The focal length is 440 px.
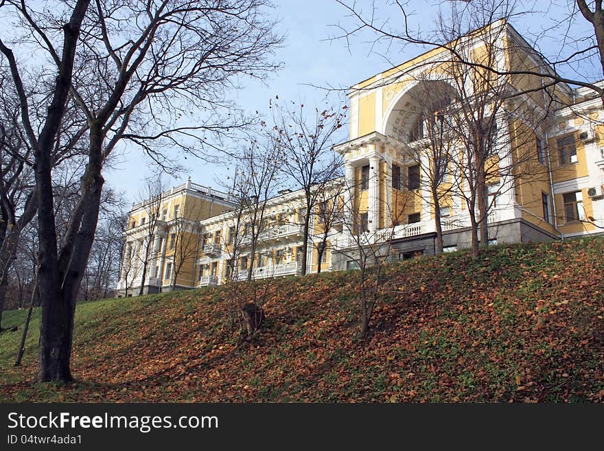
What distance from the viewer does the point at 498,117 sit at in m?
10.6

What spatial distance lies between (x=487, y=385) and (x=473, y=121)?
9518 mm

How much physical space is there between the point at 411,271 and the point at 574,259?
4.48m

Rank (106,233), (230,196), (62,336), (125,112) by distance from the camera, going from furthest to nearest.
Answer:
(106,233), (230,196), (125,112), (62,336)

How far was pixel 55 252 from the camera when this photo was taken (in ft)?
30.7

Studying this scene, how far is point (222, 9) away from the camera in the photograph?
1156cm

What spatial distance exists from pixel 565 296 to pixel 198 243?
1861 inches

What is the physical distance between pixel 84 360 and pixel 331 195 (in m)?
13.2

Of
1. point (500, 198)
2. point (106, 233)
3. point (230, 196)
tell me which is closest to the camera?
point (230, 196)

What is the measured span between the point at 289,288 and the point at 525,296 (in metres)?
8.04

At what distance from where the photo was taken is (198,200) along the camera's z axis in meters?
54.1

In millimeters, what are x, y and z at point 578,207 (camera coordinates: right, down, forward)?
(16435, -1059, 25922)

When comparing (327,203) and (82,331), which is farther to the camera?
(327,203)

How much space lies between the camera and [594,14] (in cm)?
559

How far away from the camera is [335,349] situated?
992 cm

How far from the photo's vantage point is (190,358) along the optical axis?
1162 cm

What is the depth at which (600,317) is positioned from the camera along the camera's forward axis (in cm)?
813

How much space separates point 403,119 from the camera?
3067 centimetres

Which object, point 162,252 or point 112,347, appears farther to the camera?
point 162,252

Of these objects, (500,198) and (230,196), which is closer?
(230,196)

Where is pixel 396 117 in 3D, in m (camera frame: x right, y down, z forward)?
(6.64, -7.59, 30.75)

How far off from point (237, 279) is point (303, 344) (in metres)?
3.27

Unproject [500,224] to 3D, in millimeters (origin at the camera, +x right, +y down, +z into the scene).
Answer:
(10186, -35, 22469)
